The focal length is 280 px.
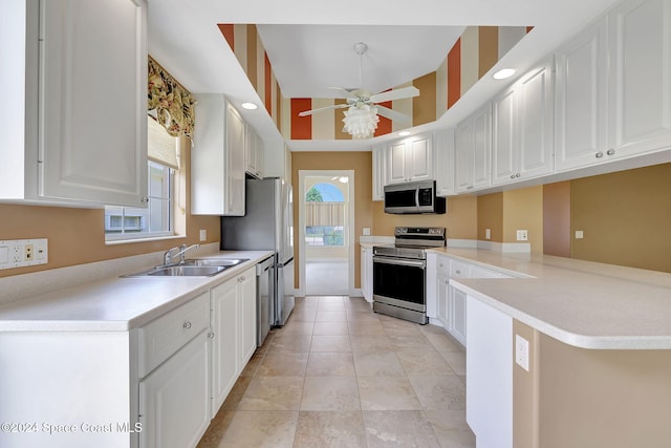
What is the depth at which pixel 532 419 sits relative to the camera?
1.03m

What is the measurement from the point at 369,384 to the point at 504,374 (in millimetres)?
1197

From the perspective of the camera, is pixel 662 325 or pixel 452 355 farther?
pixel 452 355

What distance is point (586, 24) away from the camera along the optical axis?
63.4 inches

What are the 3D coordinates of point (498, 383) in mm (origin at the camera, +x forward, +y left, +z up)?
(1239, -712, -696)

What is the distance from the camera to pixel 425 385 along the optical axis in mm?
2125

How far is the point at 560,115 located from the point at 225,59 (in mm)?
2250

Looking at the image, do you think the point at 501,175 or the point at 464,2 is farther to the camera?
the point at 501,175

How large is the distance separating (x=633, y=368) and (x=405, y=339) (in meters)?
2.13

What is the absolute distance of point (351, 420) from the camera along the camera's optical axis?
1.76m

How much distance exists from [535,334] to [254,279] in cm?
205

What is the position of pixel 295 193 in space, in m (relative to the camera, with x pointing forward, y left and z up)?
(4.60, 0.65, 0.49)

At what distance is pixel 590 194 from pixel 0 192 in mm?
5118

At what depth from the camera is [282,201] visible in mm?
3297

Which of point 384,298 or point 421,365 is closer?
point 421,365

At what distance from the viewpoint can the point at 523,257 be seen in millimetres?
2531

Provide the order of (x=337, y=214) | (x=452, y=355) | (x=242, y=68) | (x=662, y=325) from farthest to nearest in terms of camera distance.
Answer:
1. (x=337, y=214)
2. (x=452, y=355)
3. (x=242, y=68)
4. (x=662, y=325)

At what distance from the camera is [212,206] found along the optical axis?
2.54 meters

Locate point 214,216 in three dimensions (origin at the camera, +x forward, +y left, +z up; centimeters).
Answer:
(304, 130, 8)

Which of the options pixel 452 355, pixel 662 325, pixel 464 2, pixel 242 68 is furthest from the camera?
pixel 452 355

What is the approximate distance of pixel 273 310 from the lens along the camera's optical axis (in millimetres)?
3164

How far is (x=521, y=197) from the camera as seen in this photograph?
9.35 ft

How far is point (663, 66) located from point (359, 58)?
2.31 metres
